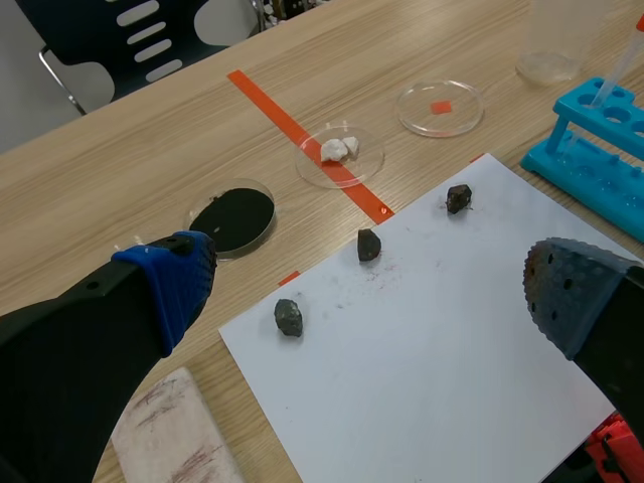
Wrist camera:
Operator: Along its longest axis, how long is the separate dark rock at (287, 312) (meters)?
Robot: around 0.027 m
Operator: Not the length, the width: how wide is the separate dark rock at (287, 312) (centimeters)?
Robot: around 1.9 cm
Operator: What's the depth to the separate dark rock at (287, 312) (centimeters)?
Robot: around 29.4 cm
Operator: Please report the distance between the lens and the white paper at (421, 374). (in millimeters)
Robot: around 275 mm
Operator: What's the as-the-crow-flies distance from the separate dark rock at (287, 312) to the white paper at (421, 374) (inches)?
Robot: around 4.1 in
